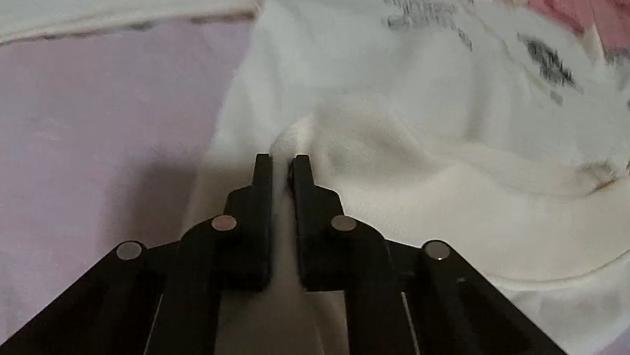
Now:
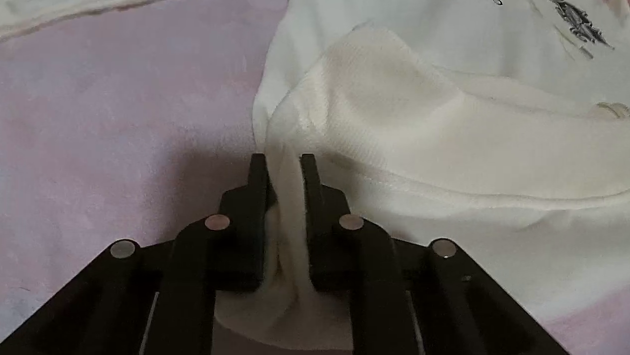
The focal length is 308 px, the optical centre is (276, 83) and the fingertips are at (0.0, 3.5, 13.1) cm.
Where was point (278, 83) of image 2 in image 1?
[230, 144]
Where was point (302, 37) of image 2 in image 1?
[258, 87]
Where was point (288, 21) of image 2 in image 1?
[246, 67]
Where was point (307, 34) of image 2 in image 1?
[264, 83]
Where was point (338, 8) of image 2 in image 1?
[301, 52]
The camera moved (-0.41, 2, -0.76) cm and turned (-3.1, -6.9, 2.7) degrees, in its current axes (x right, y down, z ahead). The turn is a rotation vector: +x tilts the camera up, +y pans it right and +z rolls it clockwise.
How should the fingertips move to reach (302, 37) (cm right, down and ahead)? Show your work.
In image 1: (258, 87)
Lens distortion: small
Without the rotation = (258, 87) rotated by (3.1, 6.9, -2.7) degrees = (295, 70)
Shift in y = 70 - 37 = 33 px
Pixels from centre = 70 - 83 = -13 px
Depth = (focal length * move down - pixels from centre * move ahead) / shift = (308 * 2 - (-13) * (-0.76)) / 33 = (616 - 9.88) / 33 = 606.12 / 33 = 18.4 cm
Right of the camera = (x - centre x) * depth / focal length = (302 - 276) * 18.4 / 308 = 1.6 cm
Down from the camera = (y - centre y) * depth / focal length = (37 - 83) * 18.4 / 308 = -2.7 cm
Offset = (right, down, depth) - fingertips = (1.6, -2.7, 18.4) - (0.0, 3.5, 13.1) = (1.6, -6.2, 5.3) cm
If I closed now, would that point be between the fingertips? no
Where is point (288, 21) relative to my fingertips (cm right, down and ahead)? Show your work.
In image 1: (246, 67)
Lens distortion: small
Without the rotation = (246, 67) rotated by (3.1, 6.9, -2.7) degrees = (282, 51)
Shift in y = 51 - 21 = 30 px
Pixels from centre = 51 - 83 = -32 px
Depth = (focal length * move down - pixels from centre * move ahead) / shift = (308 * 2 - (-32) * (-0.76)) / 30 = (616 - 24.32) / 30 = 591.68 / 30 = 19.7 cm
Right of the camera = (x - centre x) * depth / focal length = (288 - 276) * 19.7 / 308 = 0.8 cm
Down from the camera = (y - centre y) * depth / focal length = (21 - 83) * 19.7 / 308 = -4.0 cm
Offset = (right, down, depth) - fingertips = (0.8, -4.0, 19.7) - (0.0, 3.5, 13.1) = (0.8, -7.5, 6.6) cm
If I closed now, would that point be between the fingertips? no
